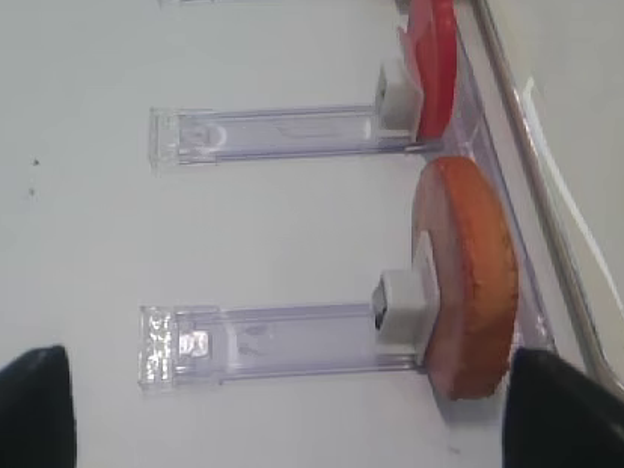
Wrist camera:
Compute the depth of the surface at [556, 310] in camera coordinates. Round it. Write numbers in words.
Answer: thirteen inches
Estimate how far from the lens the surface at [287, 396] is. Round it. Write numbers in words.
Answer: twelve inches
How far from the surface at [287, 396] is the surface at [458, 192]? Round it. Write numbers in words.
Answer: five inches
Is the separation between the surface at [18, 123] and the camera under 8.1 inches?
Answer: no
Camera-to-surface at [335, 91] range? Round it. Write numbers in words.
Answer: sixteen inches
